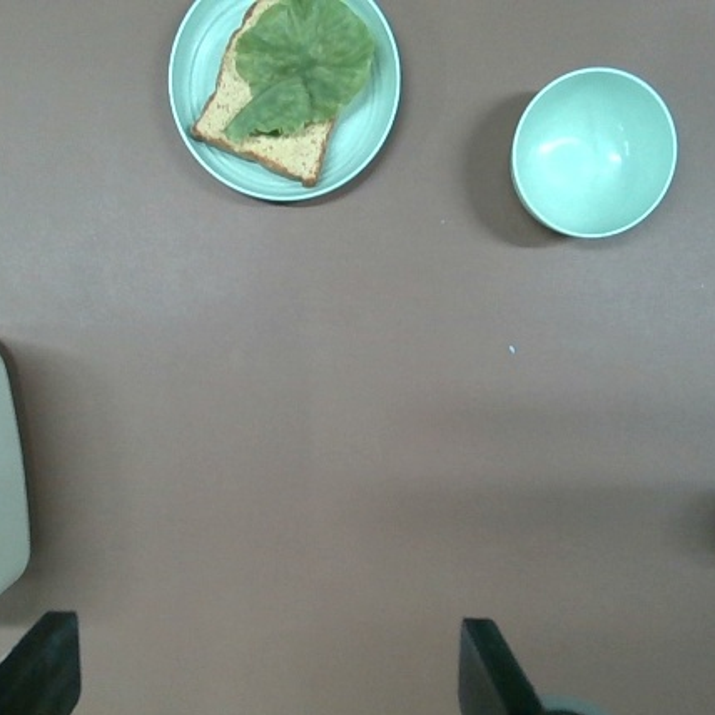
**Question:** Estimate the sky-blue cup @ 593,157's real width, not how big it looks in the image. (Unit: inches)
**Answer:** approximately 5 in

